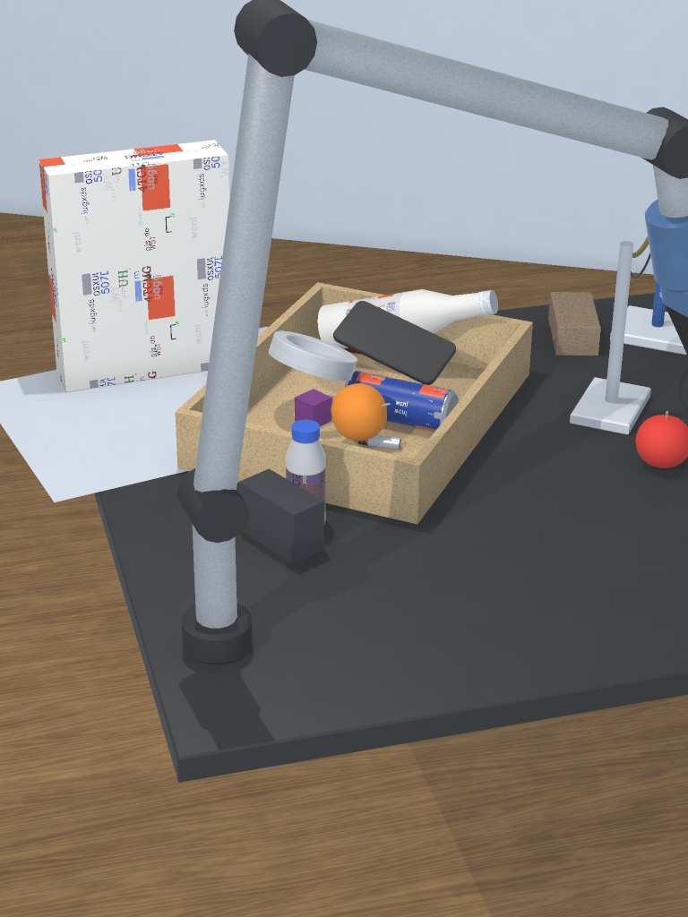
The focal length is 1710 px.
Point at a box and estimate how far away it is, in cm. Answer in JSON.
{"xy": [134, 260], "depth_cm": 210.2}
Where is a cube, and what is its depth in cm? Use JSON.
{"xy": [313, 407], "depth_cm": 205.6}
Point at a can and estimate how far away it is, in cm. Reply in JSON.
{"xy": [410, 400], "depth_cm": 204.7}
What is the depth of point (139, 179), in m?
2.054
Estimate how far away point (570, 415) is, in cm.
211.6
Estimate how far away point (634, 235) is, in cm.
441.3
